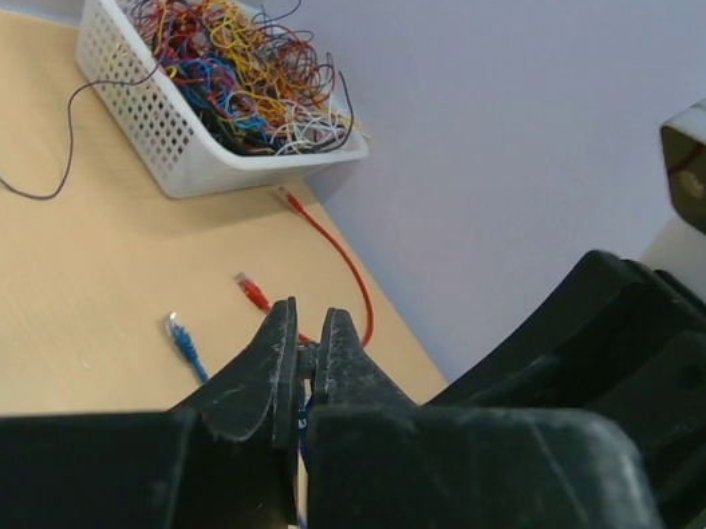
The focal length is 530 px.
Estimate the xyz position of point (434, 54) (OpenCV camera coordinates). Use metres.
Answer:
(0.107, -0.277, 0.687)

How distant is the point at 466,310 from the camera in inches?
28.81

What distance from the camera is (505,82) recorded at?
65.9cm

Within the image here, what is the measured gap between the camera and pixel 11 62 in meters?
0.470

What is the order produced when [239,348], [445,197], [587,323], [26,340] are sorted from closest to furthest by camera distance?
[587,323] < [26,340] < [239,348] < [445,197]

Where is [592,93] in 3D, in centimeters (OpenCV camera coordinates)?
(28.2, -20.2, 62.1)

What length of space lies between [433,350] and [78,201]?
506 mm

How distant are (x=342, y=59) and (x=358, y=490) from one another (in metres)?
0.772

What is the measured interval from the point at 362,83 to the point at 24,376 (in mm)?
569

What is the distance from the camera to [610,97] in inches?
24.16

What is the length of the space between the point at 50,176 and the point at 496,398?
41.2 cm

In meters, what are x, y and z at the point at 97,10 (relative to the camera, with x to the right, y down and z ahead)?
(-0.240, -0.239, 0.477)

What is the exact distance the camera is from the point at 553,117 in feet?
2.114

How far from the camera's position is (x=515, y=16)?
0.639m

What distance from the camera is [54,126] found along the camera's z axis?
0.464 metres

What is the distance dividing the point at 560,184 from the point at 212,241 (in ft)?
1.402

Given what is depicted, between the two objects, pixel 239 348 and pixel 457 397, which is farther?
pixel 239 348

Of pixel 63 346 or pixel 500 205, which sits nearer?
pixel 63 346

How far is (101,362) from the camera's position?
37.1cm

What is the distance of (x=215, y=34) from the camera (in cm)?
57.2

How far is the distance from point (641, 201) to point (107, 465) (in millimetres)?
696

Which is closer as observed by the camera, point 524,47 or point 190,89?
point 190,89

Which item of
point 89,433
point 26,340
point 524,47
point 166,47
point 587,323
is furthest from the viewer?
point 524,47
